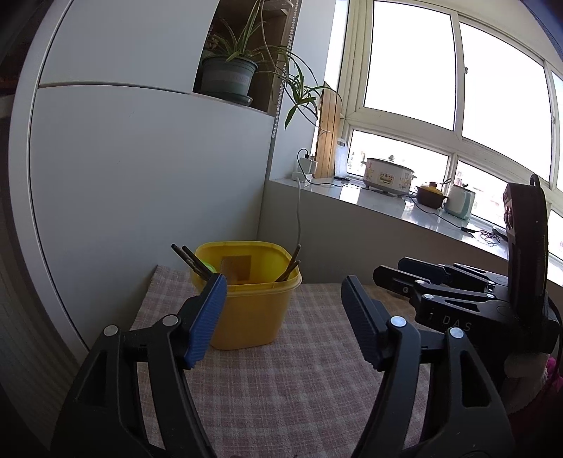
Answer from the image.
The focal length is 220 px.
Depth of the point at x=436, y=151 minus depth of the point at x=139, y=379? -> roughly 31.0 in
Which is further into the scene, the point at x=252, y=188 or the point at x=159, y=191? -> the point at x=252, y=188
Which sits closer to the camera, the point at x=217, y=264 or the point at x=422, y=231, in this frame? -> the point at x=217, y=264
Work out how far the point at x=422, y=231 is from the point at x=252, y=188. -> roughly 19.3 in
What's the z-distance of the point at x=172, y=238 from the camera? -> roughly 16.9 in
